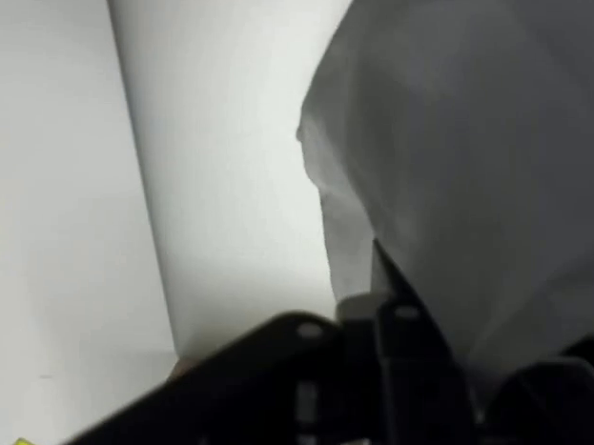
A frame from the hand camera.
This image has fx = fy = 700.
Of the tissue at (520, 107) and the surface at (277, 194), the more remote from the camera is the surface at (277, 194).
The camera sees the surface at (489, 424) at a depth of 110mm.
Comparing the surface at (554, 53) and the surface at (4, 175), the smaller distance from the camera belongs to the surface at (554, 53).
